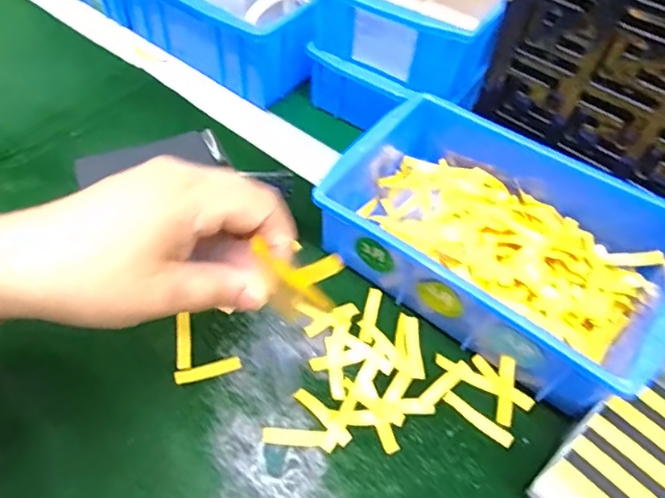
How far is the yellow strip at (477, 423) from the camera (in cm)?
29.0
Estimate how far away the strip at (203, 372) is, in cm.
30.9
